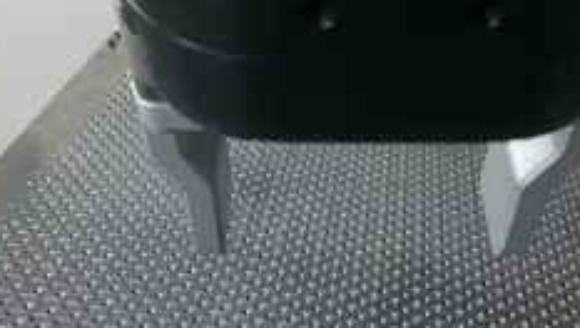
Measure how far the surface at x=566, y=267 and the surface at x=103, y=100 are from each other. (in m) I get 0.575 meters.
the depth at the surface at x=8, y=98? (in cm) It's roughly 177.7 centimeters from the lens.
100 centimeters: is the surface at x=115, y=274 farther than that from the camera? no
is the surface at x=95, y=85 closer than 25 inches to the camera no
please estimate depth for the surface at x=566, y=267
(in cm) The depth is 76.8 centimeters.
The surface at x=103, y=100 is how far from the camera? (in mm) Estimated at 947 millimeters.
